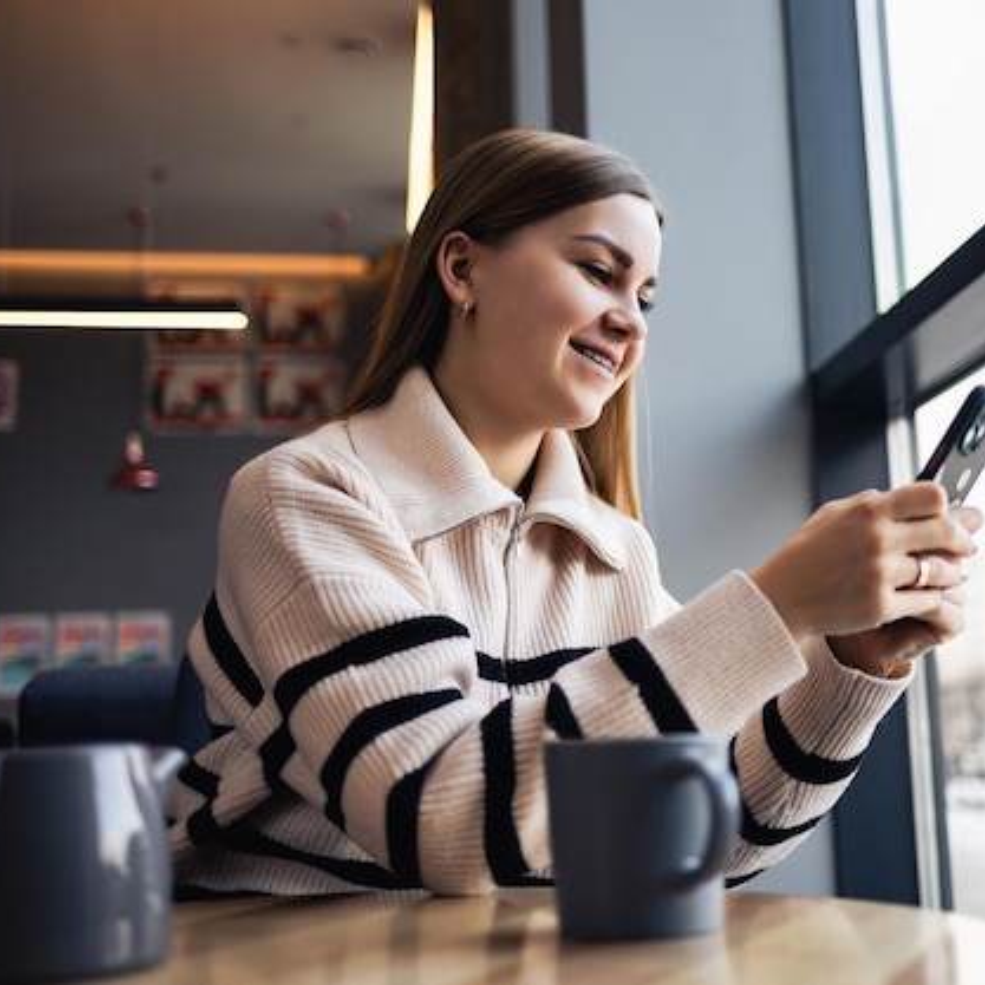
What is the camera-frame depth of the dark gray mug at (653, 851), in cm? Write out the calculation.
Edge pixels: (642, 738), (642, 941)
Actual size across the line of sight ≈ 9.2 cm
Apparent size = 941 − 738 = 203 px
Focal length ≈ 1430 px
Distance from the camera = focal length × actual size ÷ apparent size = 1430 × 9.2 ÷ 203 = 64.8 cm
